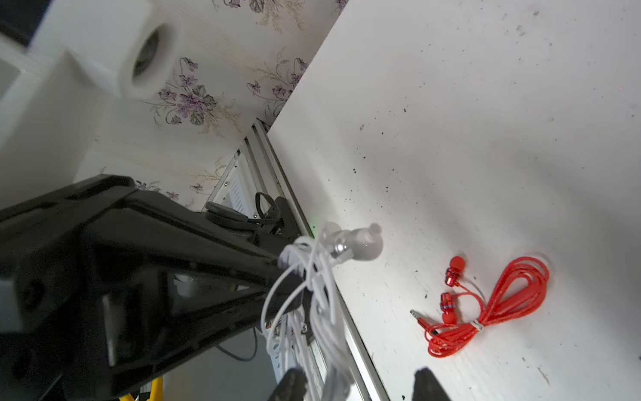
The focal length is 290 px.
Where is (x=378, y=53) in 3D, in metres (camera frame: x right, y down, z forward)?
(0.076, -0.173, 0.374)

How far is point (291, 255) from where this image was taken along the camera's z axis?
0.129 meters

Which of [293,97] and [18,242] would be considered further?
[293,97]

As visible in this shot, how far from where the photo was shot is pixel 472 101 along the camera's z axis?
0.258m

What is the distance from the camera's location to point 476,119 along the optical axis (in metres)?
0.250

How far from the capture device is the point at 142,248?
0.103 metres

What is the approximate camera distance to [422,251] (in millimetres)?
254

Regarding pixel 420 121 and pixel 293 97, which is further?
pixel 293 97

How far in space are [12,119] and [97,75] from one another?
0.023m

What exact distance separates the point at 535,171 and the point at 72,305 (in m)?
0.267

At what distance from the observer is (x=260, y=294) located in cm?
13.2

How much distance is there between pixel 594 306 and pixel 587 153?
0.313 feet

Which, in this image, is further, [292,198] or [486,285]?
[292,198]

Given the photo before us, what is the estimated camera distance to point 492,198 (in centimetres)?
22.0

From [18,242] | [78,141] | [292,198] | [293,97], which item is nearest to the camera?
[18,242]

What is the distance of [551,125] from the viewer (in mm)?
204

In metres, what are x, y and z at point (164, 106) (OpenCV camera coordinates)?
(-0.254, -0.144, 0.522)

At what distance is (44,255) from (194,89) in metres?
0.496

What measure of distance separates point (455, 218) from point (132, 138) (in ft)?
1.741

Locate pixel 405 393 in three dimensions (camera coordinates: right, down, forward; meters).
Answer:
(0.073, 0.153, 0.230)

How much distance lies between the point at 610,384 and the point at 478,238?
0.111 metres

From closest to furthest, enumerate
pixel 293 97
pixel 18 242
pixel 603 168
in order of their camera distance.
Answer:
pixel 18 242
pixel 603 168
pixel 293 97

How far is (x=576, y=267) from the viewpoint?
0.169m
